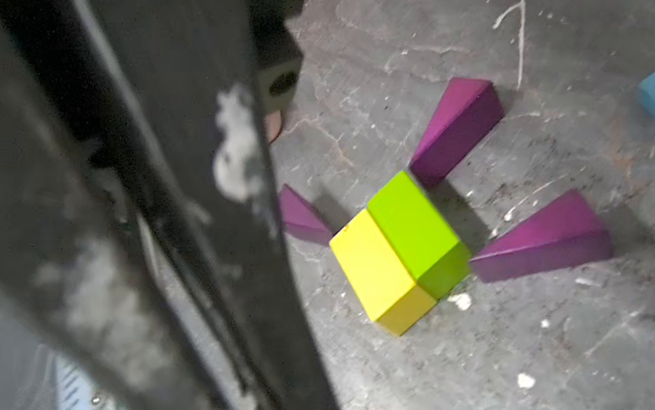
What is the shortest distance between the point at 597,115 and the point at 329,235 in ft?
0.530

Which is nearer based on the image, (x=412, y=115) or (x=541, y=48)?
(x=541, y=48)

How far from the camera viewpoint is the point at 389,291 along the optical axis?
9.31 inches

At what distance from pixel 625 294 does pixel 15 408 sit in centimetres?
50.7

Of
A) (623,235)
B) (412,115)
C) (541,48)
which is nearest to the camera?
(623,235)

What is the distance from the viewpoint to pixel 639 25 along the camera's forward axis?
0.251m

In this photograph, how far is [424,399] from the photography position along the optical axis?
22.9cm

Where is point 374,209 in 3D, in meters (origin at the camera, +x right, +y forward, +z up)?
(0.028, 0.267, -0.004)

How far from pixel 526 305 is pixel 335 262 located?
5.03 inches

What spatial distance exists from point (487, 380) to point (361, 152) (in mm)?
176

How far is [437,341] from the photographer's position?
0.782 ft

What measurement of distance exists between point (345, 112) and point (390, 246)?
5.75 inches

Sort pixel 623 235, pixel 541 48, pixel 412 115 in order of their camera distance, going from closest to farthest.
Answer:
pixel 623 235 → pixel 541 48 → pixel 412 115

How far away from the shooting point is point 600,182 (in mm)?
225

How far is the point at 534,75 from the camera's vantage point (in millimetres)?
279

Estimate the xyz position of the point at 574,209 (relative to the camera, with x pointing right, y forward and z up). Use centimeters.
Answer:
(11.0, 19.7, -0.2)

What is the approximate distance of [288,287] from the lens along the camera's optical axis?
0.062m

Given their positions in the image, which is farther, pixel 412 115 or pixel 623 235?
pixel 412 115

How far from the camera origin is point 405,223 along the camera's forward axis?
0.250 metres

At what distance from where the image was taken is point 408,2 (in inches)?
14.97

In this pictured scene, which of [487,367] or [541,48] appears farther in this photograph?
[541,48]

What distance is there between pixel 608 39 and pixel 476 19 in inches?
3.68

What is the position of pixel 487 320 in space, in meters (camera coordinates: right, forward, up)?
(0.082, 0.227, -0.055)
